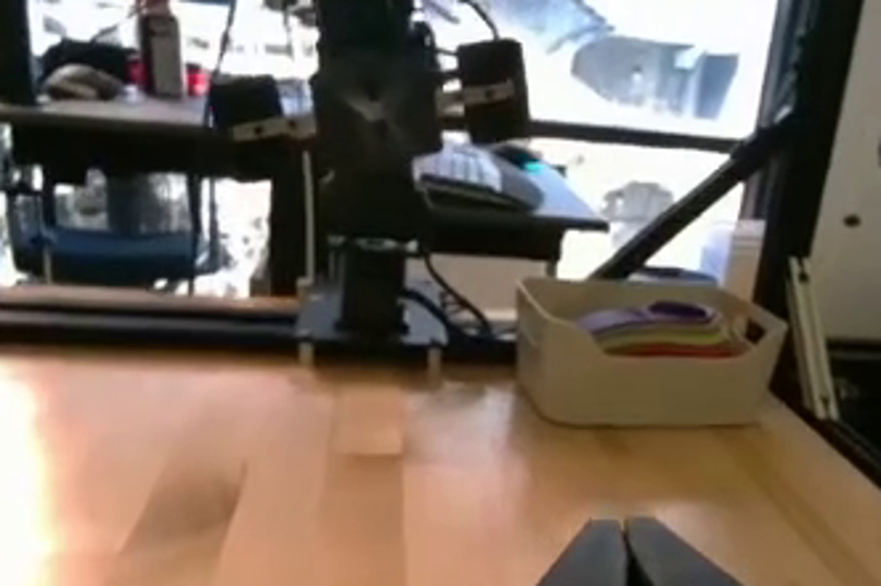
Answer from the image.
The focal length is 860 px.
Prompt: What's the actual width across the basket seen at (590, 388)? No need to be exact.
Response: approximately 197 mm

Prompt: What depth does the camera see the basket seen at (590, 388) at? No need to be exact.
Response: approximately 628 mm

